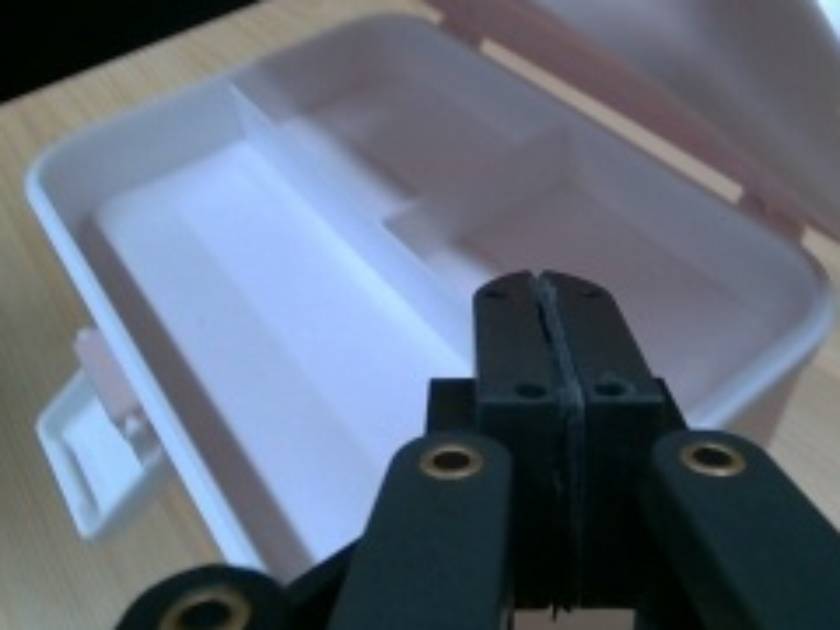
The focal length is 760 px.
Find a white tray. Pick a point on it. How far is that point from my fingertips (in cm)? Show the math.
Where the fingertips would meet: at (534, 324), depth ~ 11.2 cm
White tray: at (260, 264), depth ~ 24.7 cm
Forward = object depth - fingertip depth = 24.7 - 11.2 = 13.5 cm
Right of the fingertips ~ -7.8 cm
Down from the fingertips ~ -1.1 cm
Total distance = sqrt(forward**2 + right**2 + down**2) = sqrt(13.5**2 + (-7.8)**2 + (-1.1)**2) = 15.6 cm
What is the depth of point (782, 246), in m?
0.20
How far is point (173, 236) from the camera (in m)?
0.26
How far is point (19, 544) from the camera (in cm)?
29.8
